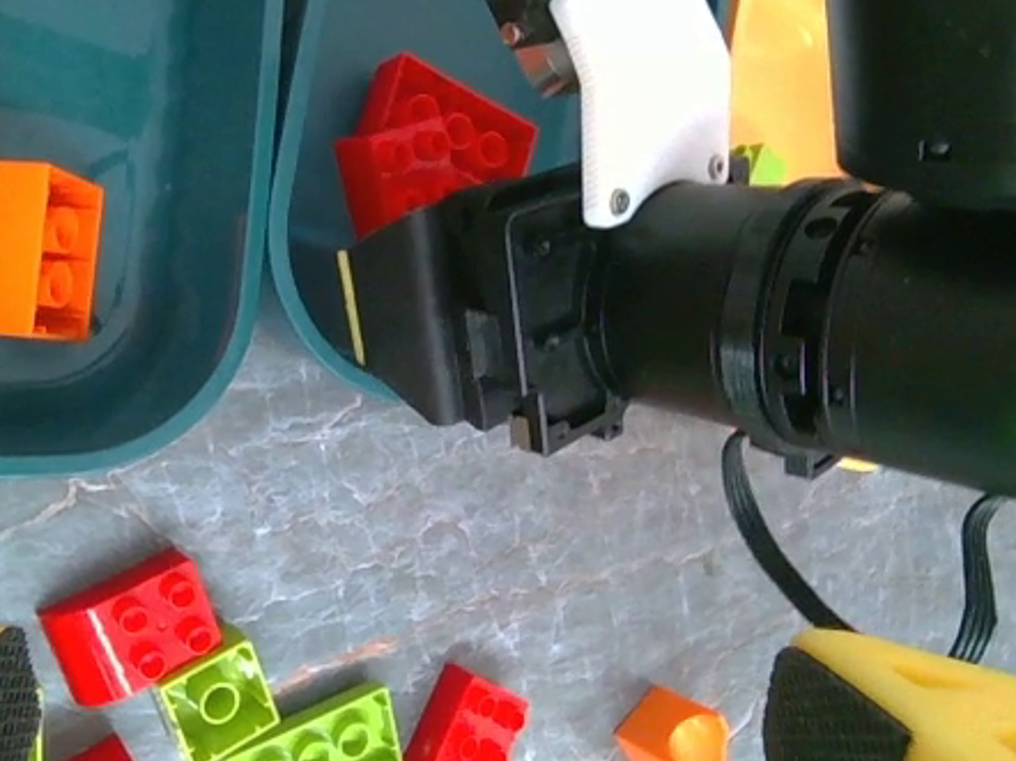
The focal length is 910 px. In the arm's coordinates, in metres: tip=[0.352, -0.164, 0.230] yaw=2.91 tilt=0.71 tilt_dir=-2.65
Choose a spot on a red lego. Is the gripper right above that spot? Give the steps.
Red lego: pixel (136, 626)
Spot straight below the gripper: (74, 481)
Gap right in the image ≈ 0.027 m
Gap up in the image ≈ -0.054 m
Image right, in the arm's axes = (cos(yaw), sin(yaw)) = (cos(2.91), sin(2.91)) = (-0.973, 0.230)
Image up, in the arm's axes = (-sin(yaw), cos(yaw)) = (-0.230, -0.973)
Move = gap right × image right + gap up × image up = 0.027 × (-0.973, 0.230) + (-0.054) × (-0.230, -0.973) = (-0.014, 0.059) m
Target = tip + move = (0.352, -0.164) + (-0.014, 0.059) = (0.338, -0.105) m
Length of the move = √((-0.014)² + 0.059²) = 0.061 m
Lined up (within 0.02 m)? 0.061 ≥ 0.02, so no
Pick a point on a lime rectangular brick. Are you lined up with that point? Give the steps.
Lime rectangular brick: pixel (325, 752)
Spot straight below the gripper: (74, 481)
Gap right in the image ≈ 0.096 m
Gap up in the image ≈ -0.115 m
Image right, in the arm's axes = (cos(yaw), sin(yaw)) = (cos(2.91), sin(2.91)) = (-0.973, 0.230)
Image up, in the arm's axes = (-sin(yaw), cos(yaw)) = (-0.230, -0.973)
Move = gap right × image right + gap up × image up = 0.096 × (-0.973, 0.230) + (-0.115) × (-0.230, -0.973) = (-0.067, 0.134) m
Target = tip + move = (0.352, -0.164) + (-0.067, 0.134) = (0.285, -0.030) m
Length of the move = √((-0.067)² + 0.134²) = 0.150 m
Lined up (within 0.02 m)? 0.150 ≥ 0.02, so no
